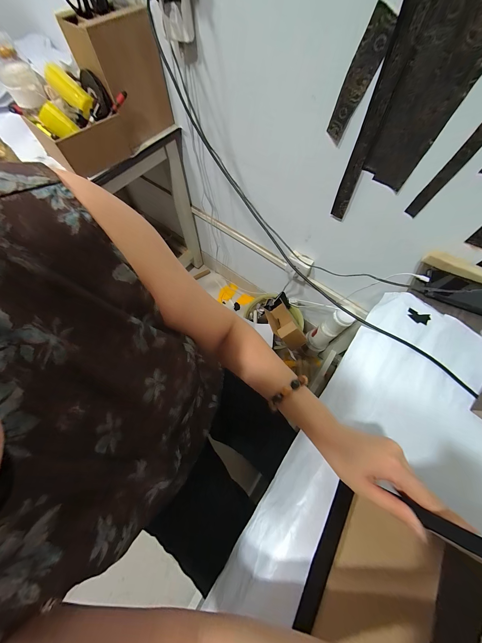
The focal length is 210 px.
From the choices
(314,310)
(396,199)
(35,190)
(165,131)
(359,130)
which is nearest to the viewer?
(35,190)

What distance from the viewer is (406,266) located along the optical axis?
1.913 feet

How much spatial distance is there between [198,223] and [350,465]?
112.1 cm

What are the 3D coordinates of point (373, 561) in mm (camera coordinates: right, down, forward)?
(183, 330, 295)

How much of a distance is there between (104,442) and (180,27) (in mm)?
818

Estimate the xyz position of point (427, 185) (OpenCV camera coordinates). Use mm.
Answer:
(383, -280, 440)

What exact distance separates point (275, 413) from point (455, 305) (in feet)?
1.59

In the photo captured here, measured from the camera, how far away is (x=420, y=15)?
0.31 metres

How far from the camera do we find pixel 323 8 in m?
0.26

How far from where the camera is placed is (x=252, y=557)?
0.33 m

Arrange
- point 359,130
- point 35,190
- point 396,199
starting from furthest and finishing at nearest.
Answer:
1. point 396,199
2. point 359,130
3. point 35,190

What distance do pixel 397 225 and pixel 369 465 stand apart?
55.1 centimetres

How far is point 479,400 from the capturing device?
38.4cm

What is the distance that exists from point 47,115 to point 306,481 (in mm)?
979

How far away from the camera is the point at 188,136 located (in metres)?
0.72

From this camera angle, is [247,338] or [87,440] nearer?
[87,440]

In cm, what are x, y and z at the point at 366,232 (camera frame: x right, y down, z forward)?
(35.0, -24.7, 59.8)

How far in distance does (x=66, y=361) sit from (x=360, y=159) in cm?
63.5

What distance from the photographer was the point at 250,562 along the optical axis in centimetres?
32.1

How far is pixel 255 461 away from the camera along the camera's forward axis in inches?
22.17

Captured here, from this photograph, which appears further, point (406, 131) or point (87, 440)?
point (406, 131)

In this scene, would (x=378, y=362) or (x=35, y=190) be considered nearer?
(x=35, y=190)

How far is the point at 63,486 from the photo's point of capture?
16.8 centimetres
